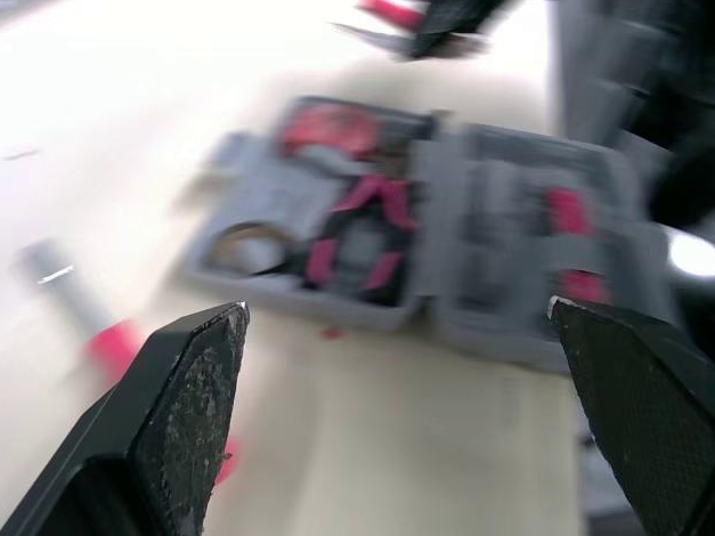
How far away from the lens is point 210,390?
7.9cm

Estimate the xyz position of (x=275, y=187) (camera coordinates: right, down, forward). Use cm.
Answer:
(-4.9, -4.8, 27.1)

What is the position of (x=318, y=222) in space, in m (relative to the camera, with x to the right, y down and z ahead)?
(-0.021, -0.025, 0.253)

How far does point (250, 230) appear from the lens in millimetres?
240

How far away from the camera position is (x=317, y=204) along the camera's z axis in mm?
265

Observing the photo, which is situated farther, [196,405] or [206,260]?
[206,260]

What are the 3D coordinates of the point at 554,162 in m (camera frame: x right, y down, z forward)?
(0.142, -0.076, 0.326)

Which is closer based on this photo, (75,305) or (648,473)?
(648,473)

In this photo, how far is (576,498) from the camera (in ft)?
0.572

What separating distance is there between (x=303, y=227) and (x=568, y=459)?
0.546 ft

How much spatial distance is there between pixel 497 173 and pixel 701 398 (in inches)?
10.29

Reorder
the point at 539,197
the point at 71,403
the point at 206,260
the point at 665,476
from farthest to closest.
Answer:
the point at 539,197
the point at 206,260
the point at 71,403
the point at 665,476

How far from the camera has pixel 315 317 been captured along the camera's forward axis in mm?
217

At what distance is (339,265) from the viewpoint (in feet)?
0.761

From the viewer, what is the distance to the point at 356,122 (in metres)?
0.330

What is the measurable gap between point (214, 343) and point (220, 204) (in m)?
0.183

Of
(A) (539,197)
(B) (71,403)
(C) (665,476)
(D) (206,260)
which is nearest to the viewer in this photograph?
(C) (665,476)

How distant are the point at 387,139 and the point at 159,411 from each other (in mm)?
285

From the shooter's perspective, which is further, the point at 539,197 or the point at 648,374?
the point at 539,197

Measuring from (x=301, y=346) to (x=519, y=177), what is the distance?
0.193m

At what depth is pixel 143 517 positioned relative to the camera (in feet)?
0.194

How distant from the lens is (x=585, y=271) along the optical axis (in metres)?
0.233
